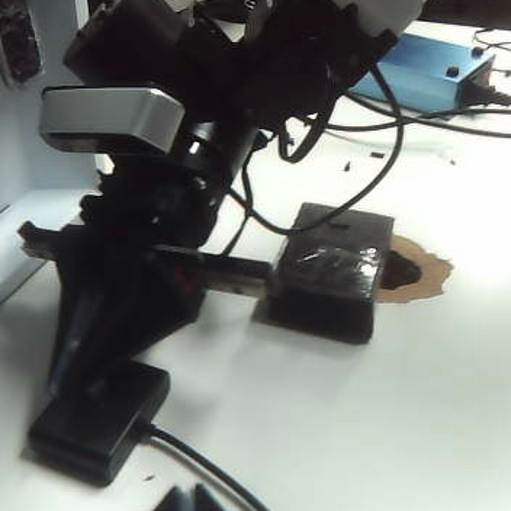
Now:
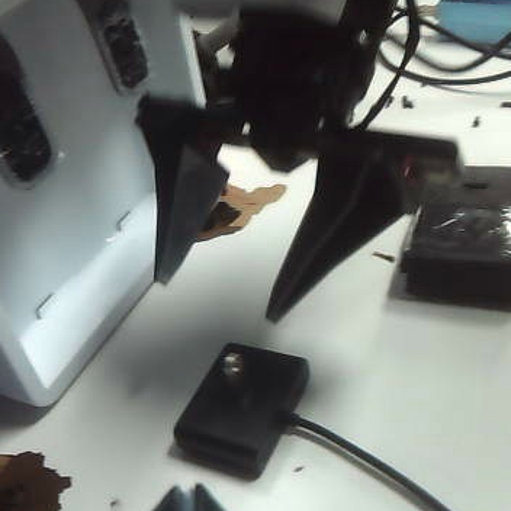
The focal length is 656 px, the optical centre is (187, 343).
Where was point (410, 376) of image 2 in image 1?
[262, 397]
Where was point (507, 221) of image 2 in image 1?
[361, 262]
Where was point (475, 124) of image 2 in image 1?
[346, 168]
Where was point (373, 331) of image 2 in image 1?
[234, 351]
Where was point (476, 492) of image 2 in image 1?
[308, 509]
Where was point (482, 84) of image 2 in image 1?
[356, 133]
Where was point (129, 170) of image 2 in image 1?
[12, 164]
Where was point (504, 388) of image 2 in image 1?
[343, 414]
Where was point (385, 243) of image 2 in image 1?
hidden
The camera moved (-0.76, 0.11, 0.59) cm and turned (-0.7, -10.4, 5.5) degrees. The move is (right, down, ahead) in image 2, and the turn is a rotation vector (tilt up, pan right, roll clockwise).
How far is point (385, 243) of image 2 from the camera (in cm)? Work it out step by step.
Match in image 1: hidden, so can't triangulate
Estimated depth ≈ 44.9 cm
